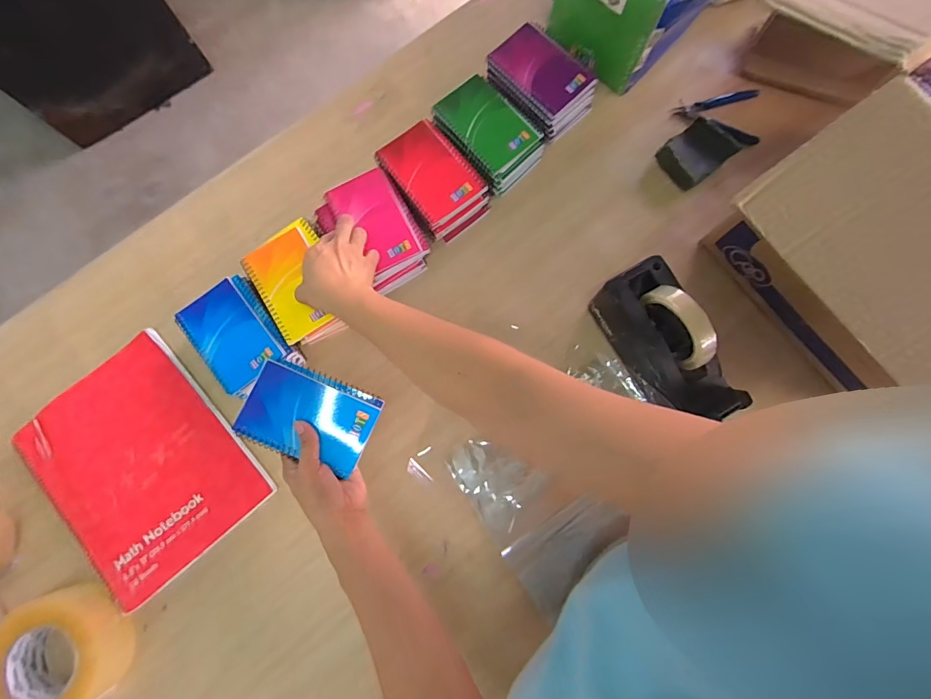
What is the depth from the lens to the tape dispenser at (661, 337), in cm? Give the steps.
Edges: (626, 270), (722, 420)
Physical span across the view ≈ 20.5 cm
Span in the image = sqrt((722 - 626)^2 + (420 - 270)^2) = 178 px
Focal length ≈ 440 px
Depth = focal length * physical span / span in the image = 440 * 20.5 / 178 = 50.7 cm
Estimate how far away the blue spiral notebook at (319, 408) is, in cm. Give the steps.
Edges: (250, 392), (367, 442)
Physical span across the view ≈ 13.6 cm
Span in the image = sqrt((367 - 250)^2 + (442 - 392)^2) = 127 px
Depth = focal length * physical span / span in the image = 440 * 13.6 / 127 = 47.1 cm
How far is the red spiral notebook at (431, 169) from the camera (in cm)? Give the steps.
Edges: (400, 134), (460, 211)
Physical span across the view ≈ 12.9 cm
Span in the image = sqrt((460 - 400)^2 + (211 - 134)^2) = 98 px
Depth = focal length * physical span / span in the image = 440 * 12.9 / 98 = 57.9 cm
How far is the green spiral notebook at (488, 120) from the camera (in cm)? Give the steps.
Edges: (451, 91), (516, 166)
Physical span across the view ≈ 13.4 cm
Span in the image = sqrt((516 - 451)^2 + (166 - 91)^2) = 99 px
Depth = focal length * physical span / span in the image = 440 * 13.4 / 99 = 59.6 cm
